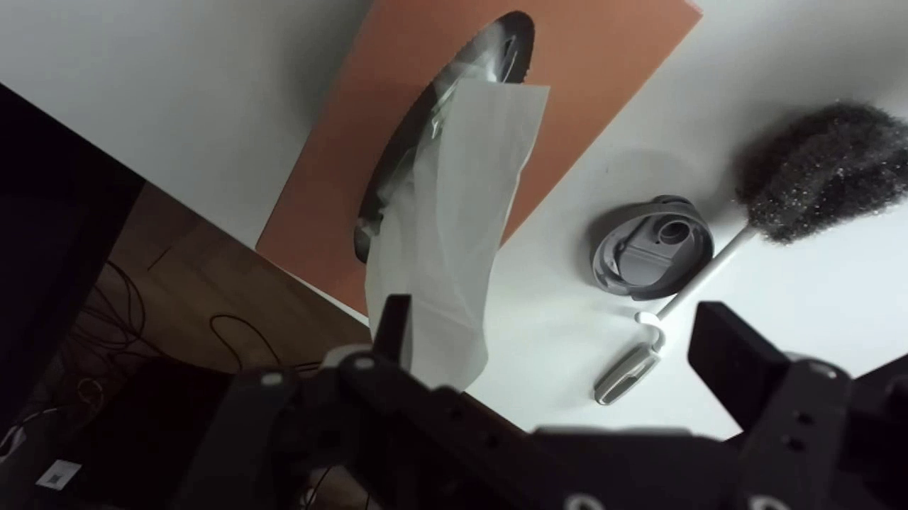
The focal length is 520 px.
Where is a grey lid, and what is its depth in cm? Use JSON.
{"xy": [648, 251], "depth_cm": 38.4}
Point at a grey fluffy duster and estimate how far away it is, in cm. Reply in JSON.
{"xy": [829, 169], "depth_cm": 29.5}
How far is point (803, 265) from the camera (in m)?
0.395
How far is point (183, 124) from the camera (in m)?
0.416
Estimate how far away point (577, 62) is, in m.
0.221
